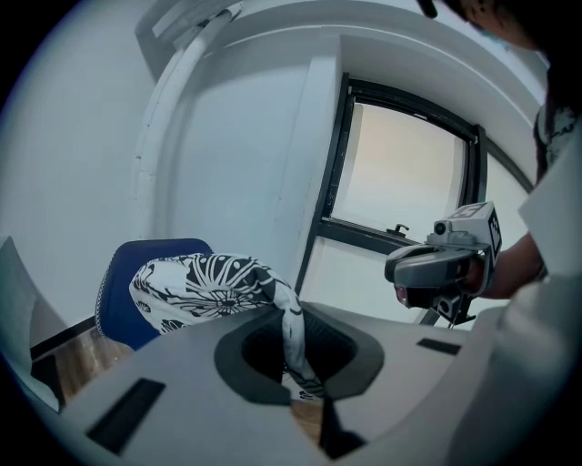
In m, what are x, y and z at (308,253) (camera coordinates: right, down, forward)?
(0.100, 0.119, 0.813)

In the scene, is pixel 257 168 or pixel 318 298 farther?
pixel 318 298

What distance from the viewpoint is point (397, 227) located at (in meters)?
0.710

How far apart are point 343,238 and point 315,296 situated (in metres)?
0.465

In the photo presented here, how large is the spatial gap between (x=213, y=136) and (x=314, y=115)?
1.653ft

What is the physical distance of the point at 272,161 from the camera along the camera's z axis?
479mm

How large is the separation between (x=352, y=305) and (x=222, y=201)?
101.6 cm

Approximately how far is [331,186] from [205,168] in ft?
2.193

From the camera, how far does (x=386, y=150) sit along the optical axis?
0.657 meters

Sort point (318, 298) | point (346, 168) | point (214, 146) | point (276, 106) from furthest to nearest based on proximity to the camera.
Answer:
1. point (318, 298)
2. point (346, 168)
3. point (214, 146)
4. point (276, 106)

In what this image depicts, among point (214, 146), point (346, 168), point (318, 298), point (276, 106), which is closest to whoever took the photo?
point (276, 106)

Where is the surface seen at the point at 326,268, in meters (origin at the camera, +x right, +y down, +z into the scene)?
(0.223, 0.220, 0.849)

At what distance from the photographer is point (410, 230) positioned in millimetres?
698

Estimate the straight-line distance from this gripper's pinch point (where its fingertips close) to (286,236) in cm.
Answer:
38.5

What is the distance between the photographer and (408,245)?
2.166ft

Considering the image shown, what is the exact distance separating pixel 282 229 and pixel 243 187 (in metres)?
0.247

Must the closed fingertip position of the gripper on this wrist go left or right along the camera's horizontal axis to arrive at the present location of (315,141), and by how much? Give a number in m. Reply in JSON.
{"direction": "right", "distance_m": 0.069}

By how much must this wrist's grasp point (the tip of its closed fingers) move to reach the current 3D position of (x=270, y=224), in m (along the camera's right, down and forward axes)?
(-0.090, -0.089, 0.409)

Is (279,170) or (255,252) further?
(255,252)

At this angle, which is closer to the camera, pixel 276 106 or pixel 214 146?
pixel 276 106

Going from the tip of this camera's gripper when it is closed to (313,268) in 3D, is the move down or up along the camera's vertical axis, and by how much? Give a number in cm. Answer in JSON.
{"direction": "down", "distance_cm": 17.1}

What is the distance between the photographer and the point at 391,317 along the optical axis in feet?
2.551

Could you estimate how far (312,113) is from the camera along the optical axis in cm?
38.8

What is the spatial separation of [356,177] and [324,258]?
53.9 centimetres

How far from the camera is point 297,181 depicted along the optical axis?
446 millimetres

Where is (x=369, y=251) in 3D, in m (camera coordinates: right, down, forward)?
(0.463, 0.107, 0.752)

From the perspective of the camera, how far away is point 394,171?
2.194ft
